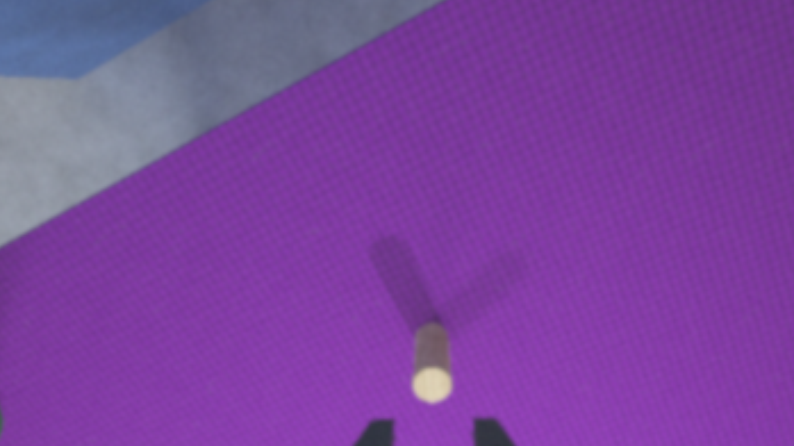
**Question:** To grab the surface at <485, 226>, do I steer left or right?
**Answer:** right

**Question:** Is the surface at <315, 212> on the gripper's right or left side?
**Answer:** left

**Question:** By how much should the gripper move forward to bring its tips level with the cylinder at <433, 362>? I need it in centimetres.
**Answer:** 26.9

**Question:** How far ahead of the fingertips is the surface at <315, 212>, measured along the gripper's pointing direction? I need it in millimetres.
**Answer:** 351

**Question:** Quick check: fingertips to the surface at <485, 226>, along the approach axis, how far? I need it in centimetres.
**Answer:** 35.0

